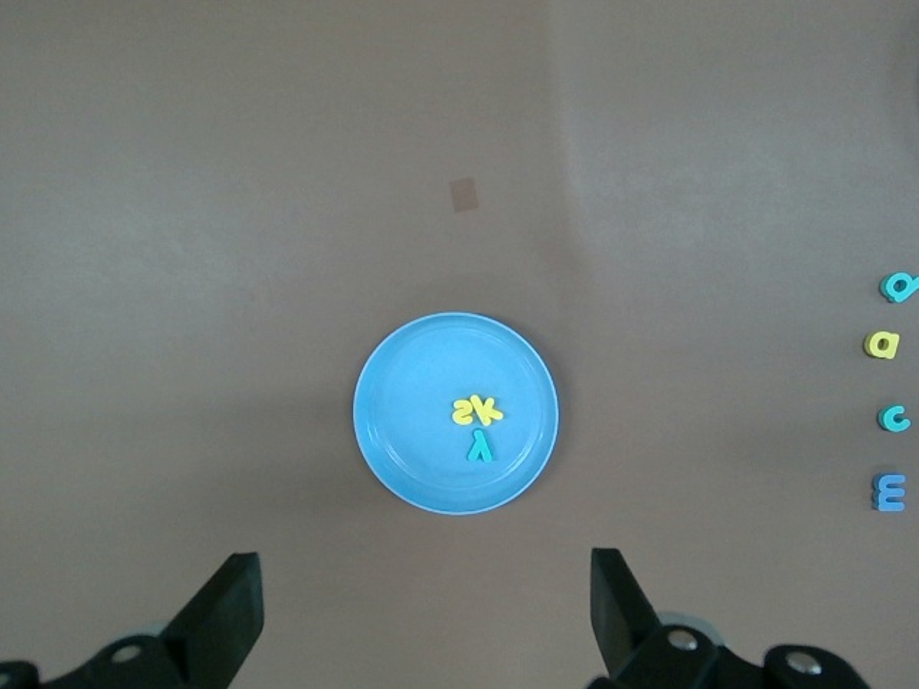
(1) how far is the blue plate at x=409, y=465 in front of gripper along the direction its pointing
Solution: 0.391 metres.
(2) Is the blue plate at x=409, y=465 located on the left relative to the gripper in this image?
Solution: Yes.
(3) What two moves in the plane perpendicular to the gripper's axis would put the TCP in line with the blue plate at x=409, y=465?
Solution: Left by 0.045 metres, down by 0.088 metres.
